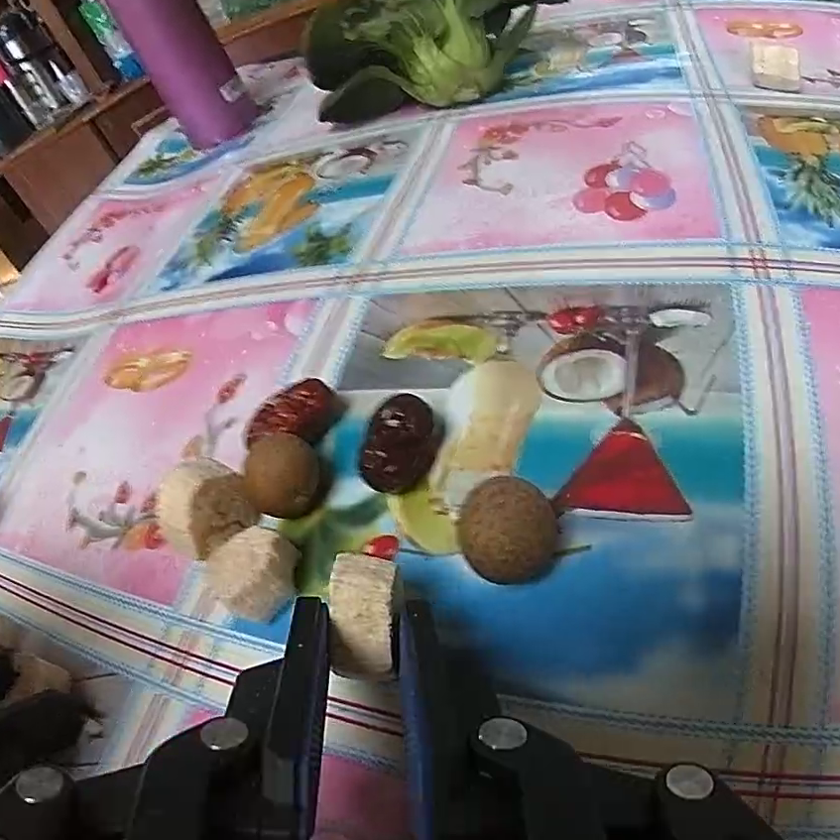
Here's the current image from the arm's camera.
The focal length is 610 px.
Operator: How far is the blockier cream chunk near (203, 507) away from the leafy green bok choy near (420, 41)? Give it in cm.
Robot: 26.9 centimeters.
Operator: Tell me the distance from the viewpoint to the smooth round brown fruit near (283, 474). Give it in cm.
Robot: 15.8 centimeters.
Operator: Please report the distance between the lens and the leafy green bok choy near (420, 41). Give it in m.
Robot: 0.268 meters.
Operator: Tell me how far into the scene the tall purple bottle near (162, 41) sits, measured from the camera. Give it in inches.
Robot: 14.0 inches.
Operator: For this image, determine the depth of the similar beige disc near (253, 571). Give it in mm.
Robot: 144 millimeters.
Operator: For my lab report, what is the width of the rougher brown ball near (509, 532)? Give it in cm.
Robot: 2.2 centimeters.
